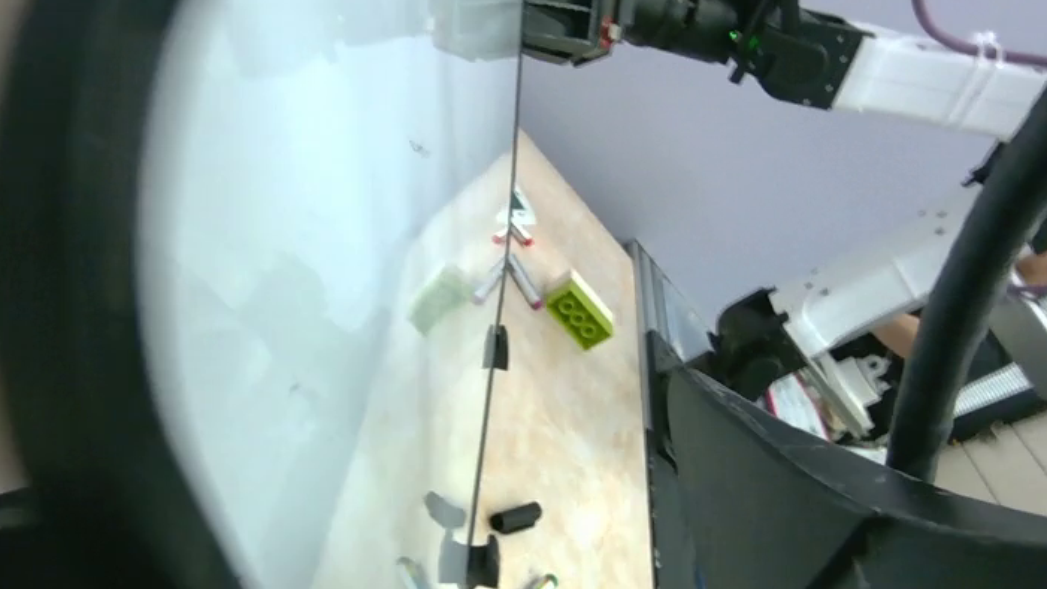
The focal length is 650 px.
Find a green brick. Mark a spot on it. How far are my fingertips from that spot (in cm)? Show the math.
Where the fingertips would meet: at (485, 385), depth ≈ 14.9 cm
Green brick: at (574, 305), depth ≈ 59.2 cm
Forward = object depth − fingertip depth = 59.2 − 14.9 = 44.3 cm
Right of the fingertips ≈ 8.1 cm
Down from the fingertips ≈ -1.6 cm
Straight-line distance = √(forward² + right² + down²) = √(44.3² + 8.1² + (-1.6)²) = 45.1 cm
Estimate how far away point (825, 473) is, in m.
0.087
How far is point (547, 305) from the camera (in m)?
0.592
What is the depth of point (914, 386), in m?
0.095
